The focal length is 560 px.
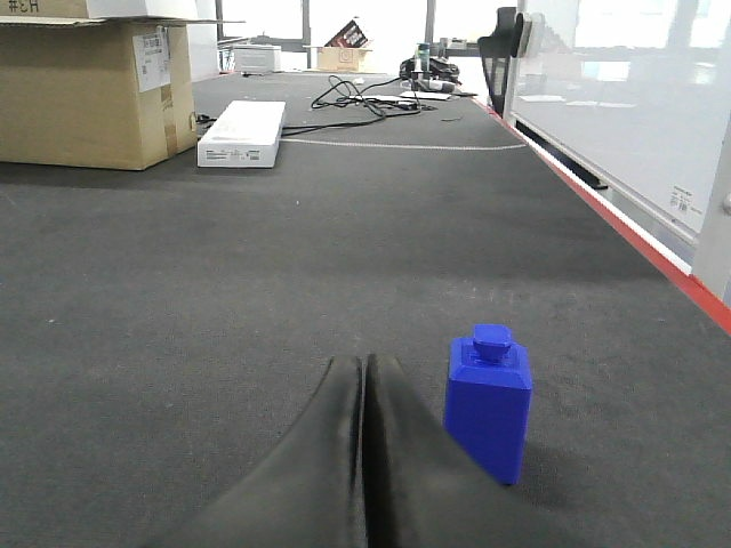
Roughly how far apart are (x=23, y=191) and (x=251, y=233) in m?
0.401

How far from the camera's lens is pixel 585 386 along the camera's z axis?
1.394 ft

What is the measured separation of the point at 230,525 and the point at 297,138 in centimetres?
130.3

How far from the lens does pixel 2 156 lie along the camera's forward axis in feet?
3.274

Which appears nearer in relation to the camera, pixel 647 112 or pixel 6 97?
pixel 647 112

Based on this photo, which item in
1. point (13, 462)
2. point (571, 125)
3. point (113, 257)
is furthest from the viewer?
point (571, 125)

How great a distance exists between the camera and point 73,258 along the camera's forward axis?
0.628 meters

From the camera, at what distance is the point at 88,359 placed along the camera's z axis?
0.441 metres

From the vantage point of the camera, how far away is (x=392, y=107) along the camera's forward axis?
1.861 m

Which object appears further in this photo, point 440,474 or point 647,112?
point 647,112

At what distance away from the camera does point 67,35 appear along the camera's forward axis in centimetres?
89.4

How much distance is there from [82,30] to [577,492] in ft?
3.062

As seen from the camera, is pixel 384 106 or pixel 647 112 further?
pixel 384 106

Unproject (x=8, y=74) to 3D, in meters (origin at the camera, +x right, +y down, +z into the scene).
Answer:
(-0.587, -0.298, 0.933)

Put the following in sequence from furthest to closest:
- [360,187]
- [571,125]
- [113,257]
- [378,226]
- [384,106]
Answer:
[384,106], [571,125], [360,187], [378,226], [113,257]

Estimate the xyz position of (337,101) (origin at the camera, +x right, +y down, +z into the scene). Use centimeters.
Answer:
(-10.2, -54.1, 197.3)

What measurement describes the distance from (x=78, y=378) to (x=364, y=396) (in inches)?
15.04

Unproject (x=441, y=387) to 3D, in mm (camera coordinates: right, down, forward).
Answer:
(55, 98, 420)

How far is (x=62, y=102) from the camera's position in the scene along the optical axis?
946 millimetres

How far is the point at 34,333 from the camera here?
1.560 ft

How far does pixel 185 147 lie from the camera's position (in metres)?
1.144

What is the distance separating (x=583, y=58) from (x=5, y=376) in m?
1.057

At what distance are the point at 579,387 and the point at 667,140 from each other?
46.3cm
